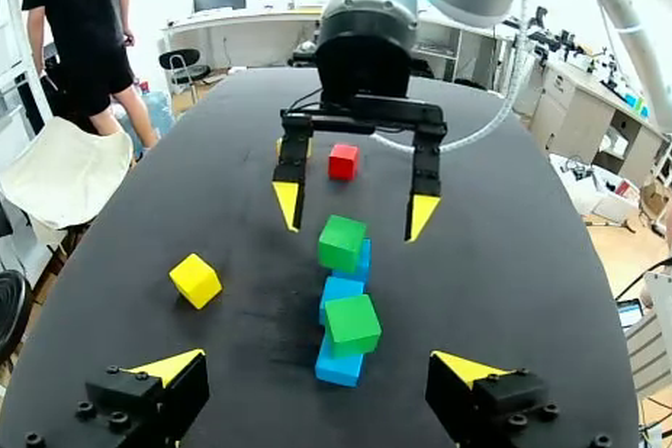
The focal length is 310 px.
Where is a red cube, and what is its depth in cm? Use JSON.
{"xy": [341, 164], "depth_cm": 35.6}
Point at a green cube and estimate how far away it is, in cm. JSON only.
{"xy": [351, 321], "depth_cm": 18.9}
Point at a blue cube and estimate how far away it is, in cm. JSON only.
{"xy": [341, 371], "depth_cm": 19.4}
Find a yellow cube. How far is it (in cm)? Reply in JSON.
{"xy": [193, 277], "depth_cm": 24.7}
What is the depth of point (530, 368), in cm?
20.8
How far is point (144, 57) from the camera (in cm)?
197.3
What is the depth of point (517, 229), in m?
0.32
